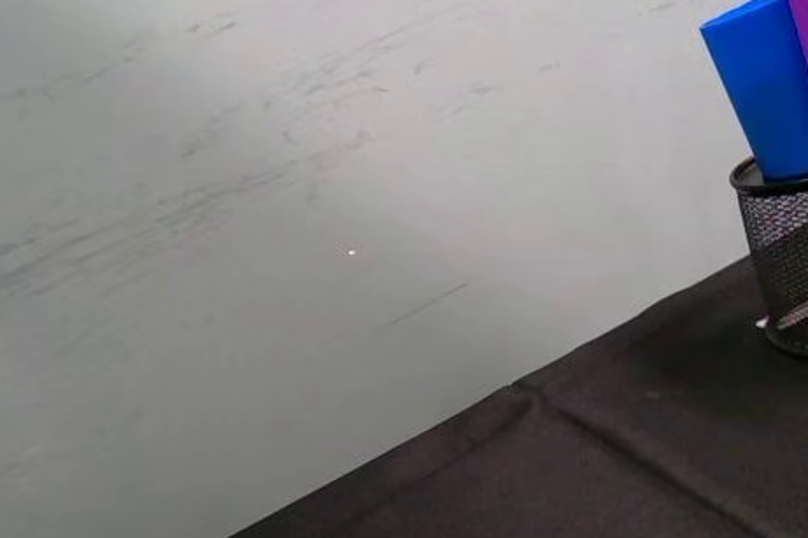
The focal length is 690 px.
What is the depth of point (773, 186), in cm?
33.0
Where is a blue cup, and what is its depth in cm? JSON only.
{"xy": [754, 46], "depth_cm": 30.6}
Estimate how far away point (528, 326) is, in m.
0.810
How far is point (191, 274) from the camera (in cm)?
65.8
